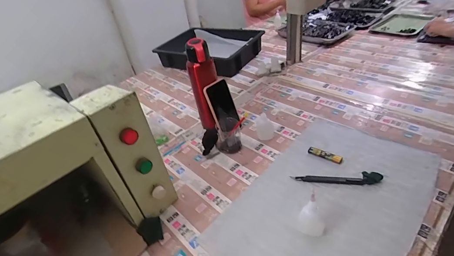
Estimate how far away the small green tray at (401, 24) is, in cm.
128.1
